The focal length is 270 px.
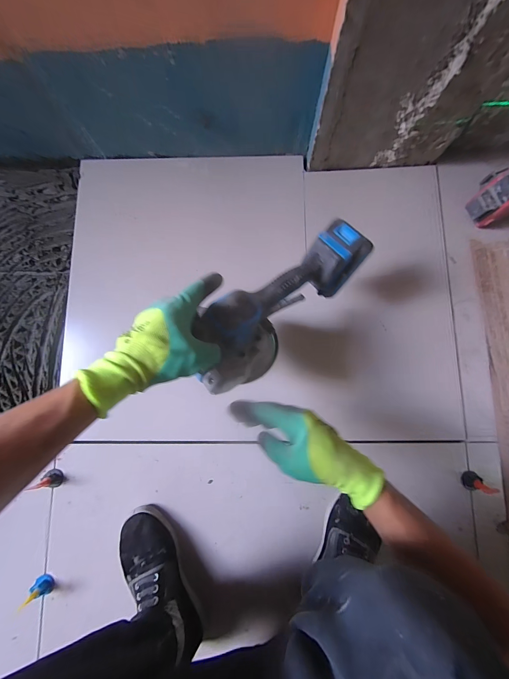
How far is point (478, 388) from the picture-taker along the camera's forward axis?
520 millimetres

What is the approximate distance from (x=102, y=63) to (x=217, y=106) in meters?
0.18

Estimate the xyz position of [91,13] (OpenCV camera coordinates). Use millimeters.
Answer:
(-217, -435, 361)

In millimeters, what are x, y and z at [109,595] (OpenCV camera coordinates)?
(-258, 454, 481)

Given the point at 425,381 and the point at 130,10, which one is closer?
the point at 130,10

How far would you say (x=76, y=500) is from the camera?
518 mm

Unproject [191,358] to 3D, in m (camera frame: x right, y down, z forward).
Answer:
(-0.065, 0.020, 0.282)

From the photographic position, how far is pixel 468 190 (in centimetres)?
55.9

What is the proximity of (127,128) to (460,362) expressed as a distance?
2.637ft

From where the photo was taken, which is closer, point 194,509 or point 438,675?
point 438,675

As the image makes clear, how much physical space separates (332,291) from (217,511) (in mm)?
450

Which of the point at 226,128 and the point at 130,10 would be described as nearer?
the point at 130,10

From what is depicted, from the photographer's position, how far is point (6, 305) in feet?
1.91

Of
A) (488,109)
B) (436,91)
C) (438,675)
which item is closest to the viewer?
(438,675)

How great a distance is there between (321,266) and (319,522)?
1.496 ft

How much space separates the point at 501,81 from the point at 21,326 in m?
0.96

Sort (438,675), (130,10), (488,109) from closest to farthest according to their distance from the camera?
(438,675) → (130,10) → (488,109)

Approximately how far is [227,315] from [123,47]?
432 mm

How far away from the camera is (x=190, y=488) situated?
51.5 cm

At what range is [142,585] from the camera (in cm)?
43.6

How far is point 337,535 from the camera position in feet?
1.48

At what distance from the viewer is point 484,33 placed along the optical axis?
0.35 meters

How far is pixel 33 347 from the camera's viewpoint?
0.57 metres
